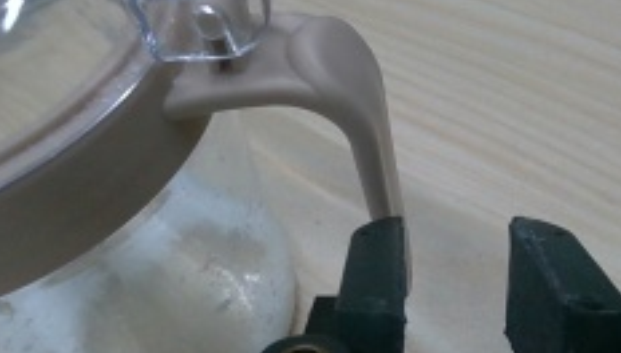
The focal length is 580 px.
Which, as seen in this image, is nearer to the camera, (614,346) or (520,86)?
(614,346)

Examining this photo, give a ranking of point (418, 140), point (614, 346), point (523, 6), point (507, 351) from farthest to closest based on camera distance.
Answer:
point (523, 6)
point (418, 140)
point (507, 351)
point (614, 346)

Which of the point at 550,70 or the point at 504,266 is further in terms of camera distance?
the point at 550,70

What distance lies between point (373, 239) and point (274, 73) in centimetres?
3.0

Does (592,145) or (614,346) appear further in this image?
(592,145)

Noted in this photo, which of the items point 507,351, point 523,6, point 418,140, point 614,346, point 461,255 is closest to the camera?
point 614,346

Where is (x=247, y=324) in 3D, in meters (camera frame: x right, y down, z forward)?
(-0.016, 0.038, 0.151)

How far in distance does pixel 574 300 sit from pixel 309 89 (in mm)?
45

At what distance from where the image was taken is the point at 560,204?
167 mm

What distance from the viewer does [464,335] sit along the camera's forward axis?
0.477 ft

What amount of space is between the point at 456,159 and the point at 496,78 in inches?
1.62

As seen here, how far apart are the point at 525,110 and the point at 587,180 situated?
0.035 m

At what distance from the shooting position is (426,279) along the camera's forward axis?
15.8cm

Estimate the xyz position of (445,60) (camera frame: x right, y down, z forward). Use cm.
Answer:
(5.1, -4.3, 21.6)

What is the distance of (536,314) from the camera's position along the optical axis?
7.8 centimetres

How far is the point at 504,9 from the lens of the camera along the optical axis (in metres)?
0.231

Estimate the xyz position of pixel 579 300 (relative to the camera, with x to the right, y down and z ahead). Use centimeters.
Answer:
(3.4, 1.6, 6.9)

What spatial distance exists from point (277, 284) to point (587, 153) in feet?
0.349

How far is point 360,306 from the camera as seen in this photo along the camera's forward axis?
7.4 cm

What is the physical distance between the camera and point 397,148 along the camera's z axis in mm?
191

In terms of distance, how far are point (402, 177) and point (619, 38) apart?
4.17 inches

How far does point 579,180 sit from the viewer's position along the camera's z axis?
0.562 feet

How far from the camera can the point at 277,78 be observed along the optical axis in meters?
0.083
